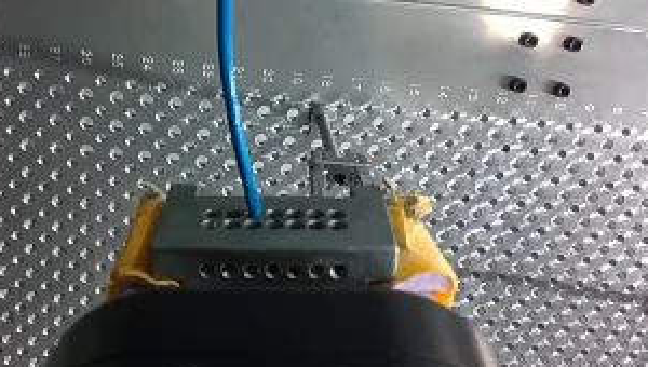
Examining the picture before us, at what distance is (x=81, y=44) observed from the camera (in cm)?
43.6

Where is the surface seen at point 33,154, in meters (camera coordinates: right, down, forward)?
(-0.212, -0.021, 0.462)

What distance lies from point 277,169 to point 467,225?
0.500ft

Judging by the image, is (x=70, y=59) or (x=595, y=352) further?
(x=595, y=352)

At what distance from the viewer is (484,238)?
20.14 inches

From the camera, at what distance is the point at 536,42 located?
18.06 inches

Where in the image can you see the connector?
(271, 232)

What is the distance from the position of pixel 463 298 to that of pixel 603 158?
14.9cm

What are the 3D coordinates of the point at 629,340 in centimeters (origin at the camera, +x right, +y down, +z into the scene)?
(24.9, 12.8, 55.3)

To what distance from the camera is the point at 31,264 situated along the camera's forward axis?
0.49 m

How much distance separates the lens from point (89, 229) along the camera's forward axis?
48.9cm

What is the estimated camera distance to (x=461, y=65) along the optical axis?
0.46m

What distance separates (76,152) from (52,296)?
0.13 metres

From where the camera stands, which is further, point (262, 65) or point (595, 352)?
point (595, 352)

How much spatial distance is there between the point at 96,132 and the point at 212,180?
91 mm

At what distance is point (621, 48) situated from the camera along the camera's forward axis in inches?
18.24

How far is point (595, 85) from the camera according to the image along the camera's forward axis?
47.2 cm
